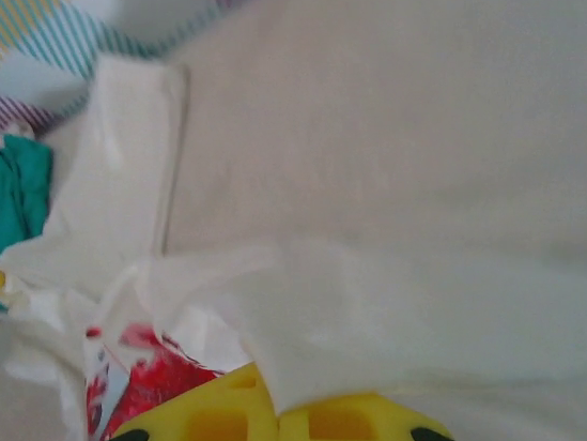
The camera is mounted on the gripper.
Where along the depth axis is the spot at pixel x=300, y=61, counting from the camera? Report lengths in meters. Format: JSON
Answer: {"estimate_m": 0.291}
Tell me how far into the scene the spot at pixel x=356, y=46 sits, measured from the camera. Report lengths in meters. Format: JSON
Answer: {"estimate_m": 0.269}
Tell me how far it is between the spot at pixel x=300, y=61 and the spot at pixel x=564, y=297. Report lengths in meters. Format: JSON
Answer: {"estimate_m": 0.209}
What's the distance to the spot at pixel x=445, y=105 from the camera position? Report lengths in meters. Format: JSON
Answer: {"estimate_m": 0.237}
Would you say the spot at pixel x=367, y=374 is behind the spot at pixel x=564, y=297, depth-wise, from the camera's view? Format: JSON
Answer: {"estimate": true}
What's the z-distance of the spot at pixel x=385, y=247 from the camera? Report lengths in meters. Format: JSON
Answer: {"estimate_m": 0.249}
Estimate how far from the lens the spot at pixel x=365, y=85 is. Report lengths in meters. Format: JSON
Answer: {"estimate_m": 0.264}
Find the distance between the spot at pixel x=385, y=247 and the spot at pixel x=365, y=85. Report lengths in meters. Format: JSON
Answer: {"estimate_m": 0.101}
